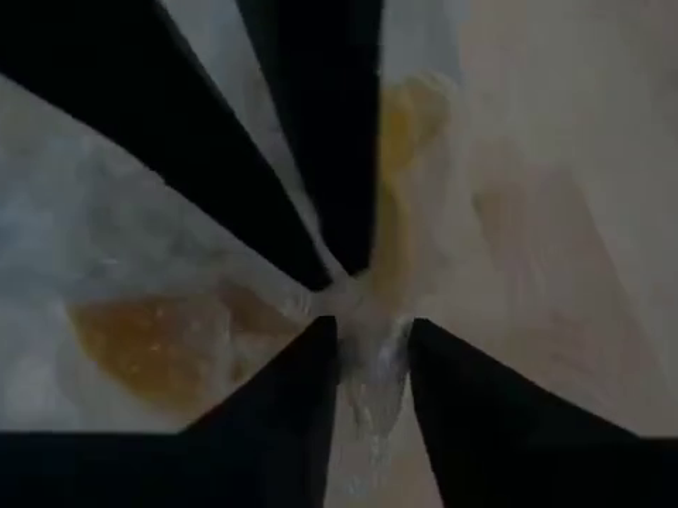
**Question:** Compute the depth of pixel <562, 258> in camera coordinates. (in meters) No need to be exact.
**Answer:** approximately 0.20 m

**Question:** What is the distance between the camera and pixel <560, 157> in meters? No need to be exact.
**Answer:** approximately 0.20 m

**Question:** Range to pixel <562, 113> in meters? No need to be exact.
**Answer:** approximately 0.20 m

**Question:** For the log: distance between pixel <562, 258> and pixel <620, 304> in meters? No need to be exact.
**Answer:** approximately 0.03 m

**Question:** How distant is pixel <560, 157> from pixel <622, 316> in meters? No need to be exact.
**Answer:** approximately 0.07 m

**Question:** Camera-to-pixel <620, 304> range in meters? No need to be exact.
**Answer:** approximately 0.19 m

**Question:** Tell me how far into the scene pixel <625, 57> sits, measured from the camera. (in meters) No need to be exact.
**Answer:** approximately 0.20 m

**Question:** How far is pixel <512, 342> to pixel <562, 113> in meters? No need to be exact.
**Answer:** approximately 0.10 m

